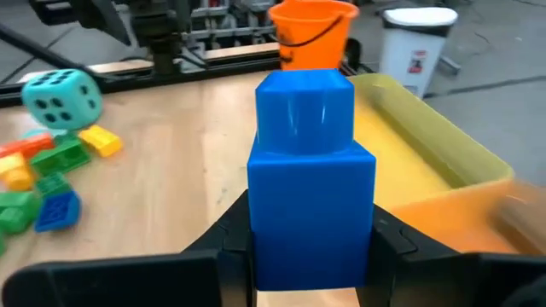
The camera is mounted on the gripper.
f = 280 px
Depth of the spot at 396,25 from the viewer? About 174.6 cm
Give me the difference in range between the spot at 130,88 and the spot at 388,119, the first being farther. About 13.5 cm
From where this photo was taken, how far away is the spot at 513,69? About 236.8 cm
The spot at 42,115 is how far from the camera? About 44.0 cm
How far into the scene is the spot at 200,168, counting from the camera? About 38.1 cm
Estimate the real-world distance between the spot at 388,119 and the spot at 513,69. About 279.3 cm
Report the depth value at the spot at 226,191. About 34.6 cm
